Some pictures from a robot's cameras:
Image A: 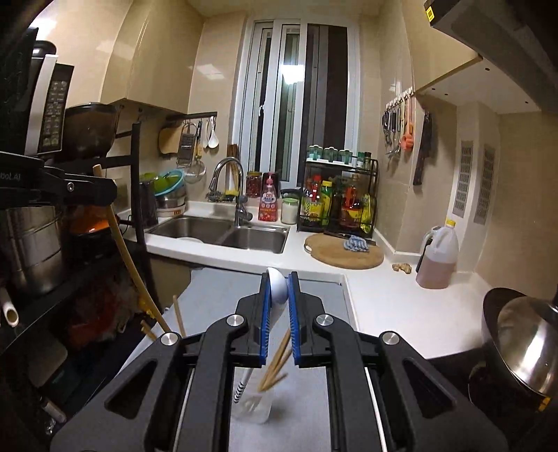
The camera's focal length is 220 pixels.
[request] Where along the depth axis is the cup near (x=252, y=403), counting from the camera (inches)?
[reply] 9.4
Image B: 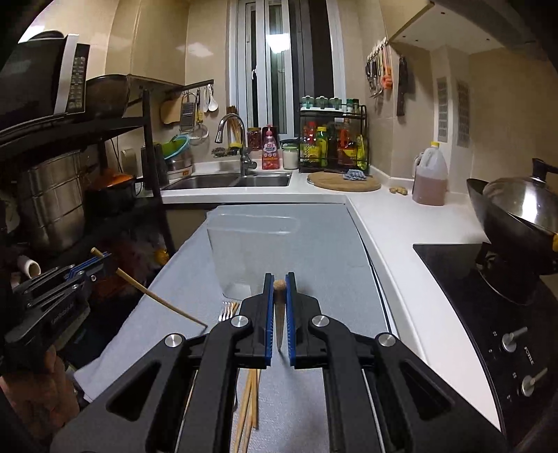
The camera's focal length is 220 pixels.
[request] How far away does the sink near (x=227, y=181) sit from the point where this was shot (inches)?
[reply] 44.8
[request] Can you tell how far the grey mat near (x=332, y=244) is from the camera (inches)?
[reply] 21.3
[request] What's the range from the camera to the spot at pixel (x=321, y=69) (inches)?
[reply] 43.0
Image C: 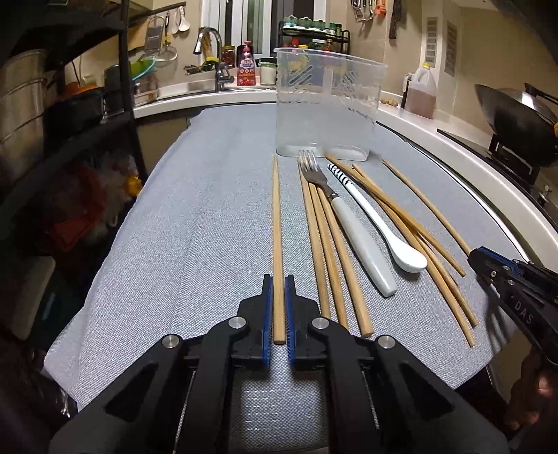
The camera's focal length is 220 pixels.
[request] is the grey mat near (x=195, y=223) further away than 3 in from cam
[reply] Yes
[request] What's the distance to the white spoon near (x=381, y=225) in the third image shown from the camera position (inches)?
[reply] 6.7
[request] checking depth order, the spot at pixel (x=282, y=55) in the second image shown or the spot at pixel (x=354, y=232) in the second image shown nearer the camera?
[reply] spot at pixel (x=354, y=232) in the second image shown
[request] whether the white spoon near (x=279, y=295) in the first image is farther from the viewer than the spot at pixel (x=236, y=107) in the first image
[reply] No
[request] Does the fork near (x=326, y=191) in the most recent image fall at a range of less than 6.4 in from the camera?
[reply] No
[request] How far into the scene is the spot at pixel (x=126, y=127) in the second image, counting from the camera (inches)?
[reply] 23.1
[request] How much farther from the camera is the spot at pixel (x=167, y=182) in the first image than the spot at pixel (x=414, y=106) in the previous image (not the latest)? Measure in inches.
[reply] 15.2
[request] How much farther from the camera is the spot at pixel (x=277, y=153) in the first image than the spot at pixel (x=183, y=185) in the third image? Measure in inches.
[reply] 41.2
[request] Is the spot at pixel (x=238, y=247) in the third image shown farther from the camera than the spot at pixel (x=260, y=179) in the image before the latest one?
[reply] No
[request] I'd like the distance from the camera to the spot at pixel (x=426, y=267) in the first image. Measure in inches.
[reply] 23.7
